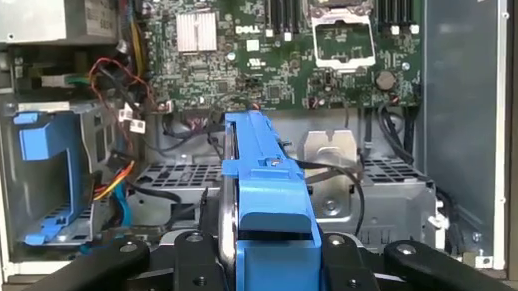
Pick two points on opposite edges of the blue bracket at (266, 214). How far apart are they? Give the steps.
True size ≈ 2.0 cm
Edge pixels: (238, 217), (312, 210)
Apparent size = √((312 - 238)² + (217 - 210)²) = 74 px
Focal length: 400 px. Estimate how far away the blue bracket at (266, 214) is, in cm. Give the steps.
Distance from the camera = focal length · true size / apparent size = 400 · 2.0 / 74 = 10.8 cm
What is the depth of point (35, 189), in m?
0.374
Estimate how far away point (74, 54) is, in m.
0.437
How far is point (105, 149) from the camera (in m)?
0.374
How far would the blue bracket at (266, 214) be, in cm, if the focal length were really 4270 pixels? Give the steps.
Distance from the camera = focal length · true size / apparent size = 4270 · 2.0 / 74 = 115.4 cm
